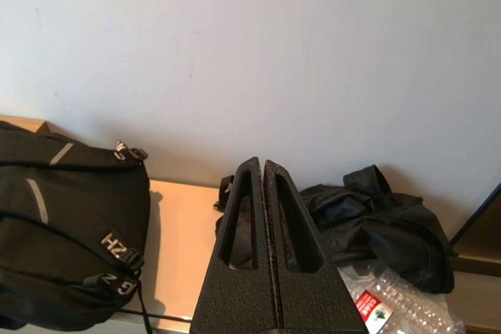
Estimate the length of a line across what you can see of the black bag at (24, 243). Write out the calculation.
True span ≈ 30.9 cm
Edge pixels: (22, 325), (29, 132)
Span in the image = √((29 - 22)² + (325 - 132)²) = 193 px
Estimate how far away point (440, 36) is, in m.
0.513
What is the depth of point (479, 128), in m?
0.619
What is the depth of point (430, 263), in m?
0.594
